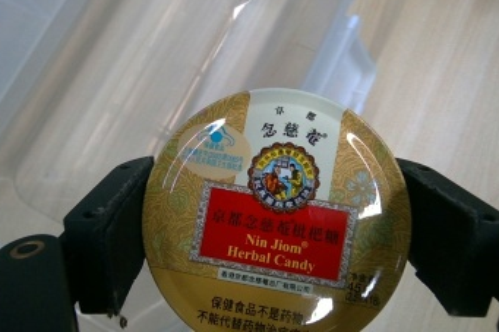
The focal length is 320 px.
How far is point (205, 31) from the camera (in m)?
0.266
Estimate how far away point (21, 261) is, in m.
0.060
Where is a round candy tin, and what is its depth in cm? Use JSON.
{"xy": [277, 220], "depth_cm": 7.7}
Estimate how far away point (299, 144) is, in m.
0.079
